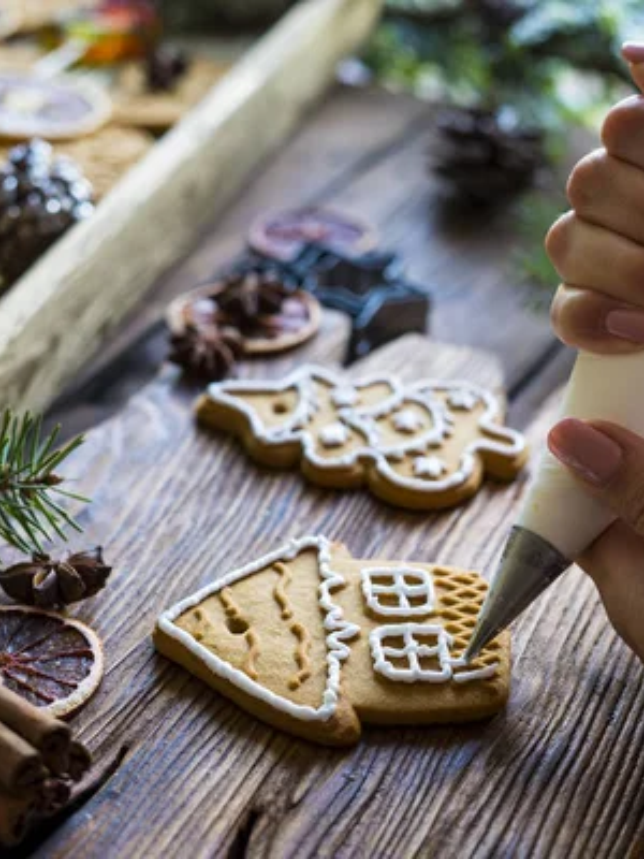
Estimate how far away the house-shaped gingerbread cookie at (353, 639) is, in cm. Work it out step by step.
Edges: (156, 619), (508, 702)
Real size ≈ 8.8 cm
Apparent size = √((508 − 156)² + (702 − 619)²) = 362 px
Focal length ≈ 1750 px
Distance from the camera = focal length × real size / apparent size = 1750 × 8.8 / 362 = 42.5 cm
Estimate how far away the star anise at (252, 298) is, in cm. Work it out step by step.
Edges: (279, 278), (242, 335)
Real size ≈ 2.2 cm
Apparent size = √((279 − 242)² + (335 − 278)²) = 68 px
Distance from the camera = focal length × real size / apparent size = 1750 × 2.2 / 68 = 56.6 cm
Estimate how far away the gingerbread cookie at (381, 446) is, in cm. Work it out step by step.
Edges: (194, 417), (527, 453)
Real size ≈ 9.8 cm
Apparent size = √((527 − 194)² + (453 − 417)²) = 335 px
Distance from the camera = focal length × real size / apparent size = 1750 × 9.8 / 335 = 51.2 cm
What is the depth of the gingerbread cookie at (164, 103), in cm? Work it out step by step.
Edges: (115, 82), (227, 71)
Real size ≈ 4.6 cm
Apparent size = √((227 − 115)² + (82 − 71)²) = 113 px
Distance from the camera = focal length × real size / apparent size = 1750 × 4.6 / 113 = 71.2 cm
